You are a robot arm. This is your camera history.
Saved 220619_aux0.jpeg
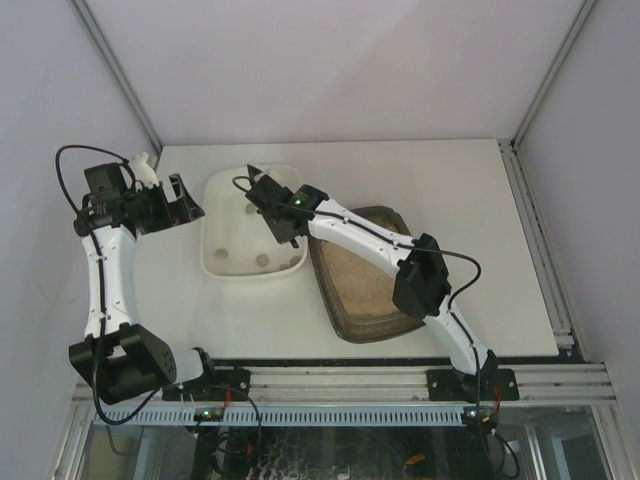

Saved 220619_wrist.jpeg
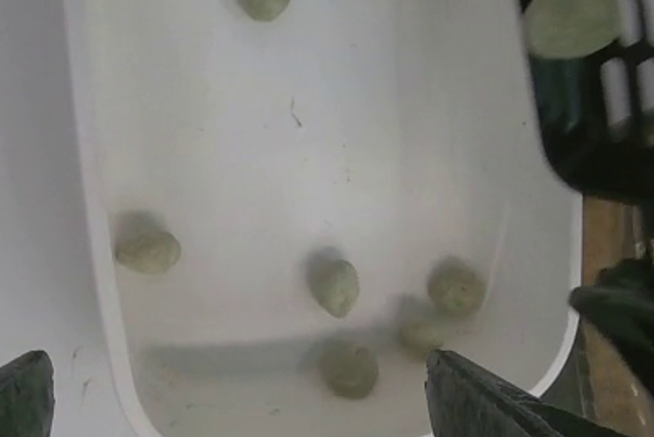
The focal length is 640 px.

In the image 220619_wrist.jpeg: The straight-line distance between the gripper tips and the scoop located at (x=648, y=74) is 18.8 centimeters.
